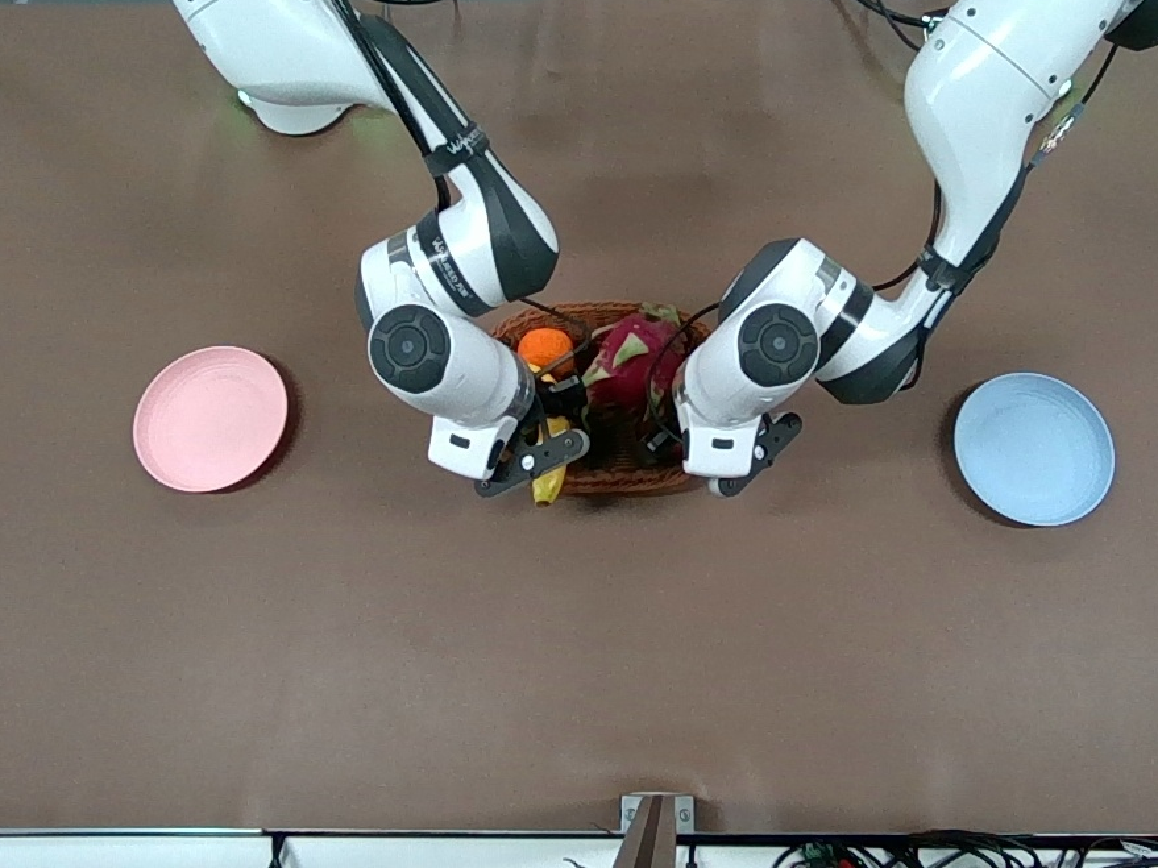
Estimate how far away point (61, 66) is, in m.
1.34
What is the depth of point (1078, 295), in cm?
117.8
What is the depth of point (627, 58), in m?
1.33
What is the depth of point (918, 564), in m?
1.06
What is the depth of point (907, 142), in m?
1.27
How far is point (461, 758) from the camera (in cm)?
99.2
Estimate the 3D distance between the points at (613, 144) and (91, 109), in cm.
79.7
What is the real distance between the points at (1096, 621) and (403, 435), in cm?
88.1
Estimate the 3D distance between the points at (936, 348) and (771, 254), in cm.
47.2
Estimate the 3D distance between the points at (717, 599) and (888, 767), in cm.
26.4
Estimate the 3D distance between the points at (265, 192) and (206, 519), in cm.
48.2
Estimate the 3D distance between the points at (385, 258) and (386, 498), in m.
0.45
